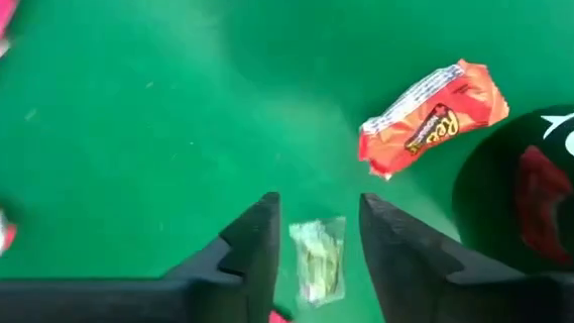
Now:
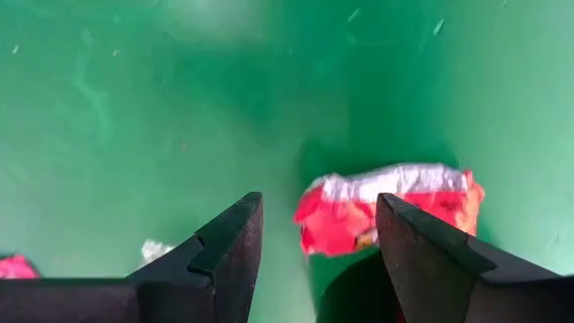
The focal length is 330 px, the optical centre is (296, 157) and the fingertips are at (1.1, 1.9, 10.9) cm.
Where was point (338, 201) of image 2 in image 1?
[379, 131]
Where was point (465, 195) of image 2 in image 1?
[465, 75]
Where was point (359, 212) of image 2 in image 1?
[397, 131]
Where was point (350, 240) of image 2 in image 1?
[404, 152]
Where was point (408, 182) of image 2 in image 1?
[422, 92]
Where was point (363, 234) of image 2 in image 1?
[412, 141]
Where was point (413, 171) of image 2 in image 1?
[421, 83]
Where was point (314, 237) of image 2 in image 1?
[379, 163]
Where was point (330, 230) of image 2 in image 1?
[386, 152]
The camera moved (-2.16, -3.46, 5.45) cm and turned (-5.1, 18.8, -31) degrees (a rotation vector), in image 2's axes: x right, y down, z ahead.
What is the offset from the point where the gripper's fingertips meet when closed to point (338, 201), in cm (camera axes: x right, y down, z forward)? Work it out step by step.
Same point in image 1: (379, 131)
Lens distortion: small
Without the rotation = (379, 131) rotated by (5.1, -18.8, 31) degrees = (283, 121)
Parallax in y = 121 − 201 = -80 px
Pixels from centre = 121 − 157 = -36 px
Depth = (focal length × move down − pixels from centre × move ahead) ÷ parallax = (330 × (-3.46) − (-36) × 5.45) ÷ (-80) = (-1141.8 − (-196.2)) ÷ (-80) = -945.6 ÷ (-80) = 11.8 cm
Right of the camera = (x − centre x) × depth ÷ focal length = (338 − 296) × 11.8 ÷ 330 = 1.5 cm
Down from the camera = (y − centre y) × depth ÷ focal length = (201 − 157) × 11.8 ÷ 330 = 1.6 cm
Offset = (right, down, depth) − fingertips = (1.5, 1.6, 11.8) − (1.1, 1.9, 10.9) = (0.4, -0.3, 0.9) cm
Is that point where the fingertips would close? maybe
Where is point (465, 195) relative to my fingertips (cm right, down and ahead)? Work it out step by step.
Same point in image 1: (465, 75)
Lens distortion: small
Without the rotation = (465, 75) rotated by (5.1, -18.8, 31) degrees = (373, 119)
Parallax in x = 373 − 465 = -92 px
Pixels from centre = 373 − 296 = 77 px
Depth = (focal length × move right − pixels from centre × move ahead) ÷ parallax = (330 × (-2.16) − 77 × 5.45) ÷ (-92) = (-712.8 − 419.65) ÷ (-92) = -1132.45 ÷ (-92) = 12.3 cm
Right of the camera = (x − centre x) × depth ÷ focal length = (465 − 296) × 12.3 ÷ 330 = 6.3 cm
Down from the camera = (y − centre y) × depth ÷ focal length = (195 − 157) × 12.3 ÷ 330 = 1.4 cm
Offset = (right, down, depth) − fingertips = (6.3, 1.4, 12.3) − (1.1, 1.9, 10.9) = (5.2, -0.5, 1.4) cm
Is that point where the fingertips would close? no
